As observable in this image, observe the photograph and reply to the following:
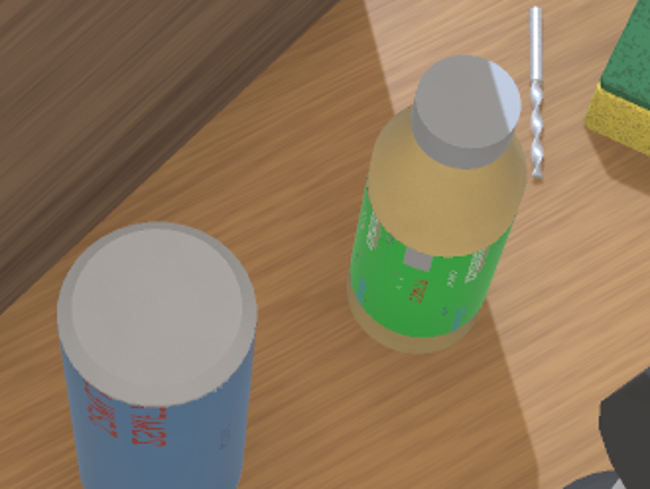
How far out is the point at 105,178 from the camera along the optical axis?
64.0 cm

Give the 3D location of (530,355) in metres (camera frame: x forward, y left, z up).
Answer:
(0.656, -0.071, -0.038)

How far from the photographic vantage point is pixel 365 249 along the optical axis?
61.0cm

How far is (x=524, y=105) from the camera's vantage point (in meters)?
0.696

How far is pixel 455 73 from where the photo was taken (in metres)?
0.543

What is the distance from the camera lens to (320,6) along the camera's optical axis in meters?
0.696

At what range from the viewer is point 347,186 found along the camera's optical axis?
2.223 feet

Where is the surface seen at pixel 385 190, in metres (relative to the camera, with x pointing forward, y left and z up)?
(0.569, -0.018, 0.016)

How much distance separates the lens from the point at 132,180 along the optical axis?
66.3cm

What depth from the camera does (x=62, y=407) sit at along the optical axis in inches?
25.06

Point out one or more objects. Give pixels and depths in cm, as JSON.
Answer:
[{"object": "bottle", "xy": [438, 208], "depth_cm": 56.0}, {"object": "can", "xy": [158, 375], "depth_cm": 50.1}]
